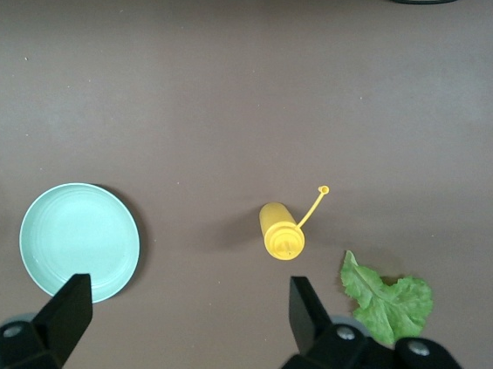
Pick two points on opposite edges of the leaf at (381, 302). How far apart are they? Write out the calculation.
Actual size ≈ 13.5 cm
Edges: (346, 288), (425, 320)
Apparent size = √((425 − 346)² + (320 − 288)²) = 85 px
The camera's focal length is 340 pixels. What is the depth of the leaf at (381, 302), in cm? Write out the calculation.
Depth = focal length × actual size / apparent size = 340 × 13.5 / 85 = 54.0 cm
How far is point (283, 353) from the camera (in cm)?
55.5
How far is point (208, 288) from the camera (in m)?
0.556
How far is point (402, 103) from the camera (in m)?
0.520
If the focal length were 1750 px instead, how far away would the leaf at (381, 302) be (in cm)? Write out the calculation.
Depth = focal length × actual size / apparent size = 1750 × 13.5 / 85 = 277.9 cm
